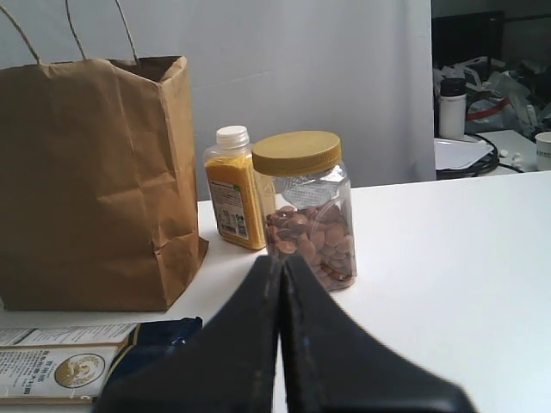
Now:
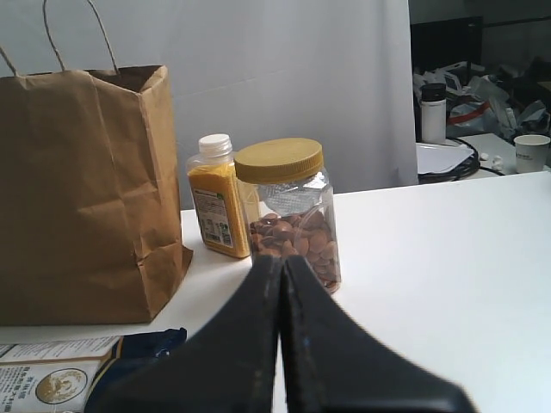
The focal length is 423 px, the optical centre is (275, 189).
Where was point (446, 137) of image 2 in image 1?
[464, 133]
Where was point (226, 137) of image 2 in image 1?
[244, 129]
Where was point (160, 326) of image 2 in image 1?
[176, 315]
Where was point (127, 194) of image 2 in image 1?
[146, 184]
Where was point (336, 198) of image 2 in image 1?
[353, 192]
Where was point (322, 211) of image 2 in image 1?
[338, 204]
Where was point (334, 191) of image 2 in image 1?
[351, 185]
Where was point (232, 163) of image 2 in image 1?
[249, 155]
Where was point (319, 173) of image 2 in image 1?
[337, 166]
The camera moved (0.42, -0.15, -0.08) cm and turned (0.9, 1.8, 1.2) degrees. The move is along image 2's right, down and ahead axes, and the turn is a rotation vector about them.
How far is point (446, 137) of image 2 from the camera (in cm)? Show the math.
Same point in image 1: (464, 133)
Lens distortion: small
Without the rotation = (464, 133) rotated by (-0.9, -1.8, -1.2) degrees = (447, 137)
Disparity in x = 447 - 446 = 1 px, too small to triangulate
Estimated depth ≈ 131.1 cm
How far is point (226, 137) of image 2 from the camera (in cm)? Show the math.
Same point in image 1: (244, 129)
Lens distortion: small
Without the rotation = (244, 129) rotated by (-0.9, -1.8, -1.2) degrees = (230, 136)
Disparity in x = 230 - 226 = 4 px, too small to triangulate
Estimated depth ≈ 53.4 cm
